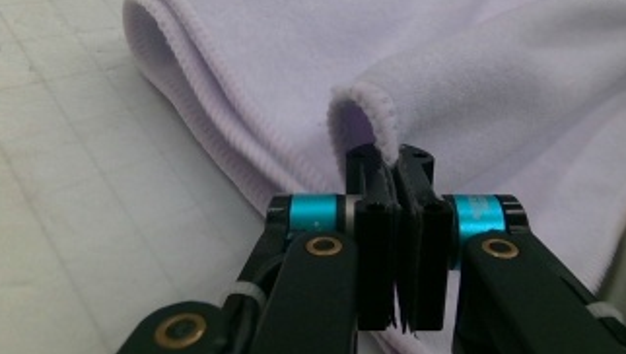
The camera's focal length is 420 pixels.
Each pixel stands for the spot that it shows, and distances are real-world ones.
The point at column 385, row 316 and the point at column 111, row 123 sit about 11.8 centimetres from each other.
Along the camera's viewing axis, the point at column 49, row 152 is 13.8 centimetres out.
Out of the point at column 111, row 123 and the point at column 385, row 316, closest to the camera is the point at column 385, row 316.
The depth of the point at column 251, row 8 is 18.1 centimetres.
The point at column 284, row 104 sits 15.3 centimetres from the camera.
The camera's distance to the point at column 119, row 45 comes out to 17.8 centimetres.
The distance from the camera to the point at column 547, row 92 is 19.1 centimetres.
